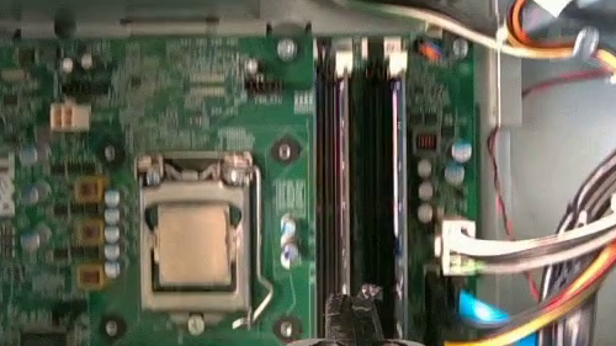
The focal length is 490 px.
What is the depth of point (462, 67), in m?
0.21
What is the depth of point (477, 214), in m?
0.21
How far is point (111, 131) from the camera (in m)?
0.21
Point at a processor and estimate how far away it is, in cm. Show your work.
Position in the image: (194, 244)
Opposite edges: (192, 203), (192, 286)
Span in pixels = 286 - 203 = 83 px
Actual span ~ 3.4 cm
Distance = focal length * actual span / span in pixels = 490 * 3.4 / 83 = 20.1 cm
